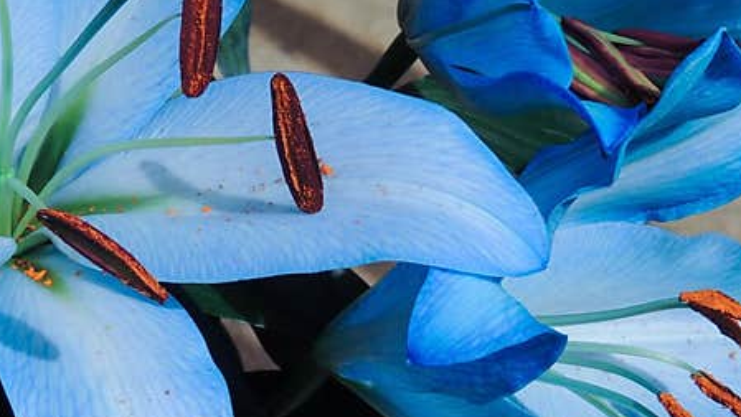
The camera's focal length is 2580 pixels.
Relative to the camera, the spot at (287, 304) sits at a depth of 63.9 cm.
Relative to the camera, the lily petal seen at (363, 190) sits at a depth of 54.2 cm.
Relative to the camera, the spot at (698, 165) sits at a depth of 59.1 cm.
